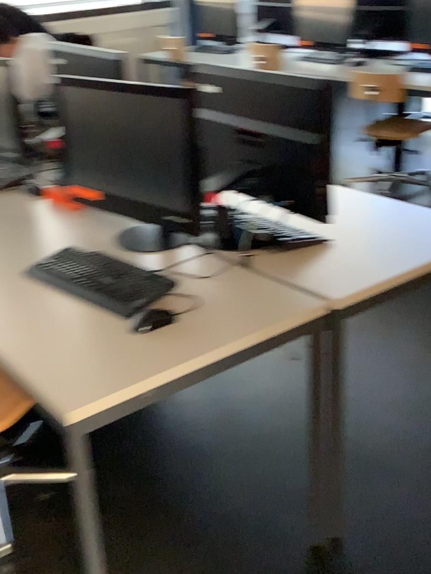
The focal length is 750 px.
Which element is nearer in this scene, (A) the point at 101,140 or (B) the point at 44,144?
(A) the point at 101,140

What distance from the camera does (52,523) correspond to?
7.27 feet

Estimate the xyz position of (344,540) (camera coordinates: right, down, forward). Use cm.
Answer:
(35, 69, 209)

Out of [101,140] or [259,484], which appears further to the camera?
[259,484]

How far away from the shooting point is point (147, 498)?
227 cm

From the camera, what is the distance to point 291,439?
2.52m

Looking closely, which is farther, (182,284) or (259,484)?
(259,484)

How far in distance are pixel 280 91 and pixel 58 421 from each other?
41.2 inches

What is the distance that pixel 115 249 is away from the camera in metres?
2.14

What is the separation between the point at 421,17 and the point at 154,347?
3716 mm

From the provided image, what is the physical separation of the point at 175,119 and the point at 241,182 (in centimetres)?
35

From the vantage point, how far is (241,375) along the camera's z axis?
9.21ft

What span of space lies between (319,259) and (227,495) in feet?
2.54

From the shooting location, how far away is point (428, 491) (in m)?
2.26

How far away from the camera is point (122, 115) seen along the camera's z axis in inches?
75.3

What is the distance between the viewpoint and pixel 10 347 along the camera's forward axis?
1642mm

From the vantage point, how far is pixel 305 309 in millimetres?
1791

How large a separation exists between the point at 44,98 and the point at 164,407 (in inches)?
45.3

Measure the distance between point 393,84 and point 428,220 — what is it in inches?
89.0

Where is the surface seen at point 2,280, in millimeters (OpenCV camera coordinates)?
(-570, -16, 1978)

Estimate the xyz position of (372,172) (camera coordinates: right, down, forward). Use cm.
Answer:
(101, -75, 489)
